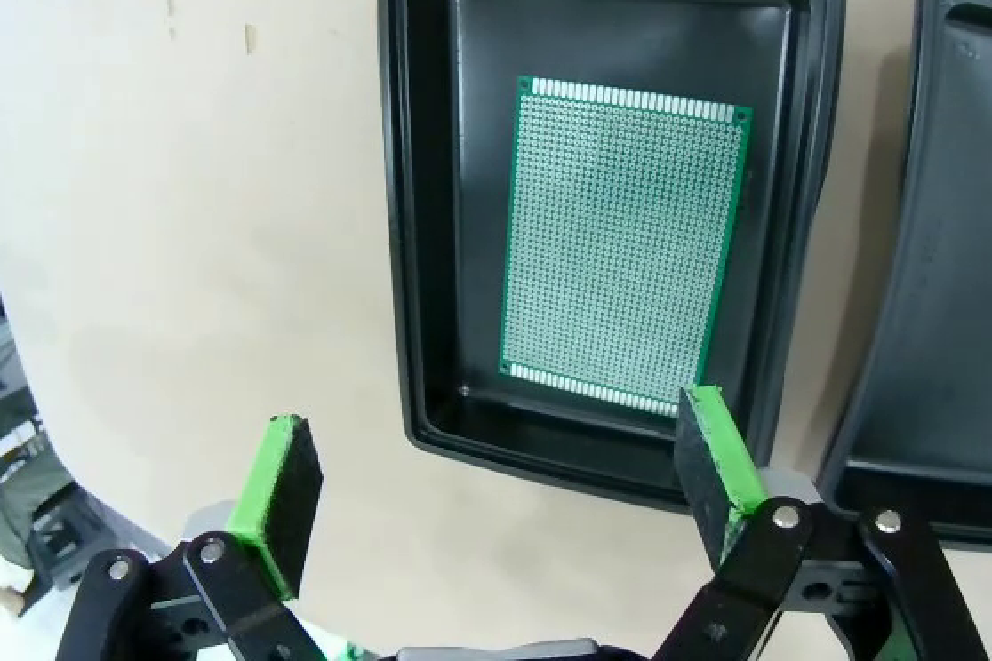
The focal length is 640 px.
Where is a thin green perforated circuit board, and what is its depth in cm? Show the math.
Location: (626, 176)
Edges: (508, 229), (724, 264)
Span in the image = √((724 − 508)² + (264 − 229)²) = 219 px
True span ≈ 7.8 cm
Distance = focal length × true span ÷ span in the image = 640 × 7.8 ÷ 219 = 22.8 cm
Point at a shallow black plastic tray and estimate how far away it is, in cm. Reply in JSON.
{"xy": [717, 22], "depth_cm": 18.5}
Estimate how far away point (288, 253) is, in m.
0.281
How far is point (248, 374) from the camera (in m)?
0.322
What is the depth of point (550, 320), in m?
0.243
